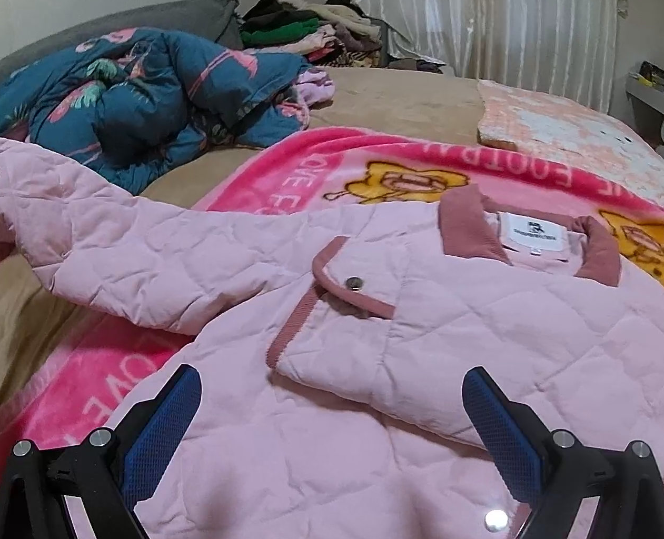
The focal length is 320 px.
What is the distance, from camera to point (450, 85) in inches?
42.63

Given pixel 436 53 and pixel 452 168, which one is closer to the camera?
pixel 452 168

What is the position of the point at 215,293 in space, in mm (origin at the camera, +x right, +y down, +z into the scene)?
(-105, 21, 278)

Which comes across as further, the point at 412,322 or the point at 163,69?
the point at 163,69

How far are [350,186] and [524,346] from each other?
0.35 metres

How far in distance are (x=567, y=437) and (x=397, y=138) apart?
0.59 meters

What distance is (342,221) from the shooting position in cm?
36.2

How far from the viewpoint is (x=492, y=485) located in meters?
0.15

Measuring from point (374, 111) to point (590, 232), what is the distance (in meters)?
0.67

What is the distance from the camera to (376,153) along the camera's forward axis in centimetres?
52.9

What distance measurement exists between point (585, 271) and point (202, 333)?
0.38 metres

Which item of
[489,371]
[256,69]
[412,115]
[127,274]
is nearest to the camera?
[489,371]

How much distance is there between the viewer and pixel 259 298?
11.04 inches

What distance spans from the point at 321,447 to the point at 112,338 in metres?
0.27

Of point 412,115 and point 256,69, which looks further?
point 412,115

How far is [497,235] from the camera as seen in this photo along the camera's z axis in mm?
332

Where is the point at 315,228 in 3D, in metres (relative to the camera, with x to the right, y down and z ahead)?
(-0.019, -0.046, 0.354)

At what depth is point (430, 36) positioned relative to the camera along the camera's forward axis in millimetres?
1931

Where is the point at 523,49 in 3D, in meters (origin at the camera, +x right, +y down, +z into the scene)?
(1.413, -1.648, 1.664)

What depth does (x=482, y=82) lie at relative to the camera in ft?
3.80

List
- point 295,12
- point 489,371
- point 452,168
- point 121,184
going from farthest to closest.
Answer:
point 295,12 > point 121,184 > point 452,168 > point 489,371

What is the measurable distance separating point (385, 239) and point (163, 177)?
0.56m

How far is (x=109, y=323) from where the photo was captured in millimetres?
311
